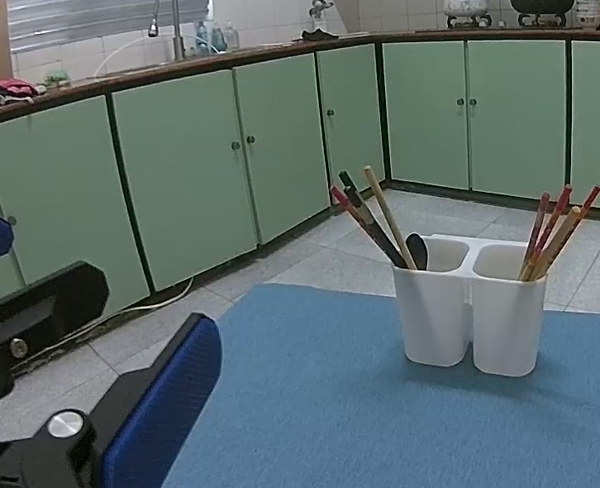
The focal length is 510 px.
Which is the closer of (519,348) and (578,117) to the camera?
(519,348)

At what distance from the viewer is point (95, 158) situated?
1449 millimetres

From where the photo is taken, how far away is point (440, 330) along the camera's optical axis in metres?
0.481

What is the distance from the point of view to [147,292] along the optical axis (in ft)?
5.465

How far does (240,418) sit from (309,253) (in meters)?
1.497

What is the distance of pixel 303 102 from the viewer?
198.9 centimetres

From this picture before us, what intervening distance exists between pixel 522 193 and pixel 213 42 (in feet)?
5.048

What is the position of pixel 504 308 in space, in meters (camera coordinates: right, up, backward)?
(0.181, -0.062, -0.431)

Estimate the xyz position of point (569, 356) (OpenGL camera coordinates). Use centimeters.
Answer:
(27.3, -12.7, -47.2)

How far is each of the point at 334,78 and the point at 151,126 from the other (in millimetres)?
886

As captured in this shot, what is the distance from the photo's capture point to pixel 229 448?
17.67 inches

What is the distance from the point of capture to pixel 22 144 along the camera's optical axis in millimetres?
1277

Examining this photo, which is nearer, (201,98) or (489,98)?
(201,98)

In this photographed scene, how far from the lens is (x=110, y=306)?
1.568 m

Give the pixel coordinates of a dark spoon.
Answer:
(416, 251)

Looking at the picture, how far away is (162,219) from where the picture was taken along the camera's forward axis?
5.438 feet

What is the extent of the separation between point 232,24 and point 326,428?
7.170 feet
